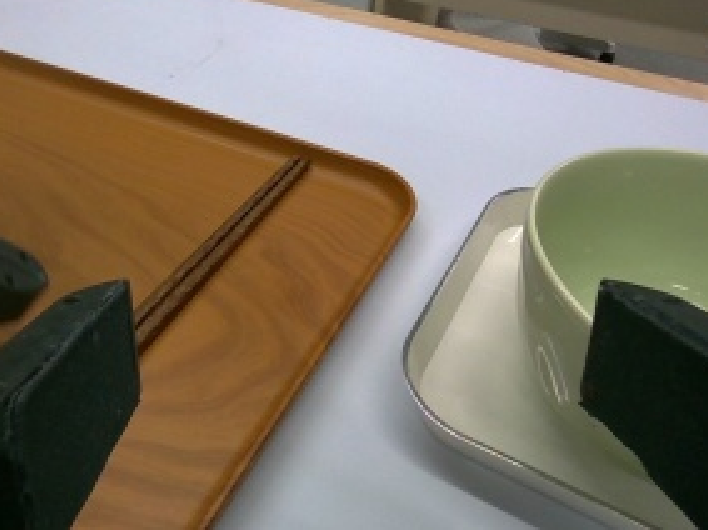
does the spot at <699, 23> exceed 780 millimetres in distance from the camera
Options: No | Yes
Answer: Yes
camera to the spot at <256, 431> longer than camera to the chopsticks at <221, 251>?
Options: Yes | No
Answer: No
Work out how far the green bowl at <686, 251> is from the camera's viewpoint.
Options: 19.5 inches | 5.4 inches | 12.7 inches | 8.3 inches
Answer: 8.3 inches
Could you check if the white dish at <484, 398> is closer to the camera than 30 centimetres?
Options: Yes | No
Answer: Yes
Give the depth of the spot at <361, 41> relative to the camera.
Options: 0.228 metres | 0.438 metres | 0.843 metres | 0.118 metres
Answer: 0.438 metres
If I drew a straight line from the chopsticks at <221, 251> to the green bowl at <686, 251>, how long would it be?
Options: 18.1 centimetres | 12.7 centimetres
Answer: 18.1 centimetres
